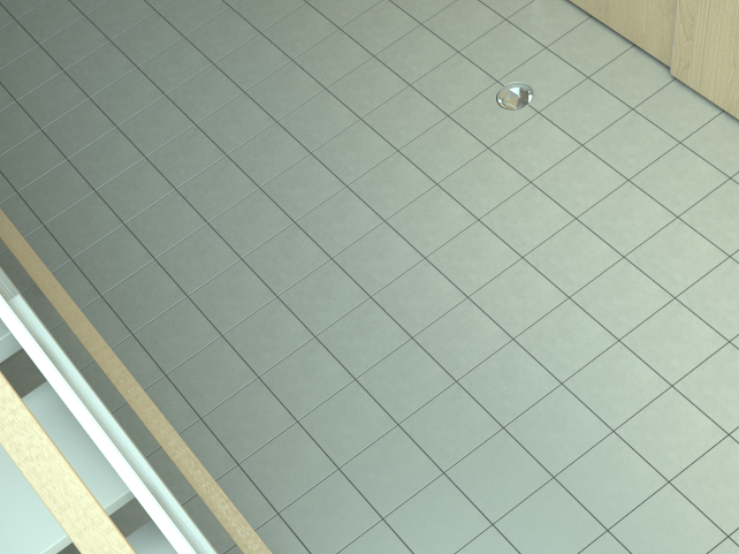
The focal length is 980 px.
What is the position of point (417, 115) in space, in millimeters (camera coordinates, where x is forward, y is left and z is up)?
(5407, -248, 782)

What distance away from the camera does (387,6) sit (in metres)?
6.00

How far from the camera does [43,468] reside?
1825 mm

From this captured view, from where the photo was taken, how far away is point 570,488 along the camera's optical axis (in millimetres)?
3865

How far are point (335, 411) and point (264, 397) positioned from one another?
0.35 metres

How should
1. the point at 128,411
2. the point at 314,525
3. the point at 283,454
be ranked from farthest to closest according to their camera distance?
the point at 128,411 > the point at 283,454 > the point at 314,525

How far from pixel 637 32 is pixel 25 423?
4.25 metres

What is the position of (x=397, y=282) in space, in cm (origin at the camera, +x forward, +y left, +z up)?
(473, -13, -3)

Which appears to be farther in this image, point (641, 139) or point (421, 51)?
point (421, 51)

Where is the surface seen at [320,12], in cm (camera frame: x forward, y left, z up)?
(608, 26, 141)

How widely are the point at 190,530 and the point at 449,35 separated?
3871 millimetres

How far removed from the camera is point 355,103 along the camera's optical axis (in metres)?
5.56

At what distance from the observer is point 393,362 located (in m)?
4.44

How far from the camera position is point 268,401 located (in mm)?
4435

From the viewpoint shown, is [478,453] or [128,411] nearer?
[478,453]

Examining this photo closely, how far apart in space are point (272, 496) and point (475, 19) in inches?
117

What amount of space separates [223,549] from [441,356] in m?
1.28

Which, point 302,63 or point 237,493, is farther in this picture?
point 302,63

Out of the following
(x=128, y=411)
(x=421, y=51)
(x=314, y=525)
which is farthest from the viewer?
(x=421, y=51)

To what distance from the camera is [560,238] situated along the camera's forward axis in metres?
4.71

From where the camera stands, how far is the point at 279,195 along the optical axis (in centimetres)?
524

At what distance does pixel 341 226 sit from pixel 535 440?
1.56 m

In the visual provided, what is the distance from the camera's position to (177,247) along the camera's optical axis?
5153 millimetres
